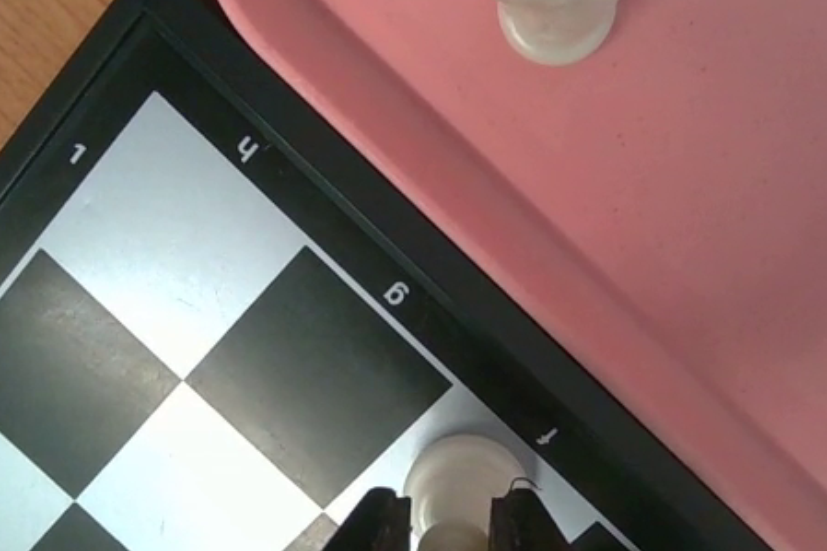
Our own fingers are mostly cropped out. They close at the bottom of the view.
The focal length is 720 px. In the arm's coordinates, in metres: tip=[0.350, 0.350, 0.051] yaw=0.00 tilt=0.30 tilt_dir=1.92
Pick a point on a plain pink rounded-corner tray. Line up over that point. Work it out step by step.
Plain pink rounded-corner tray: at (765, 209)
Spot straight below the gripper: (456, 529)
Gap right in the picture ≈ 0.046 m
Gap up in the picture ≈ 0.040 m
Picture right, in the arm's axes = (cos(yaw), sin(yaw)) = (cos(0.00), sin(0.00)) = (1.000, 0.000)
Picture up, in the arm's axes = (-sin(yaw), cos(yaw)) = (0.000, 1.000)
Move = gap right * picture right + gap up * picture up = 0.046 * (1.000, 0.000) + 0.040 * (0.000, 1.000) = (0.046, 0.040) m
Goal = tip + move = (0.350, 0.350) + (0.046, 0.040) = (0.396, 0.390) m
Distance to move = sqrt(0.046^2 + 0.040^2) = 0.061 m
Lined up to begin with (within 0.02 m)? 0.061 >= 0.02, so no
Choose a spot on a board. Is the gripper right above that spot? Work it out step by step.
Board: at (172, 339)
Spot straight below the gripper: (456, 529)
Gap right in the picture ≈ -0.048 m
Gap up in the picture ≈ 0.019 m
Picture right, in the arm's axes = (cos(yaw), sin(yaw)) = (cos(0.00), sin(0.00)) = (1.000, 0.000)
Picture up, in the arm's axes = (-sin(yaw), cos(yaw)) = (0.000, 1.000)
Move = gap right * picture right + gap up * picture up = -0.048 * (1.000, 0.000) + 0.019 * (0.000, 1.000) = (-0.048, 0.019) m
Goal = tip + move = (0.350, 0.350) + (-0.048, 0.019) = (0.302, 0.369) m
Distance to move = sqrt((-0.048)^2 + 0.019^2) = 0.052 m
Lined up (within 0.02 m)? 0.052 >= 0.02, so no
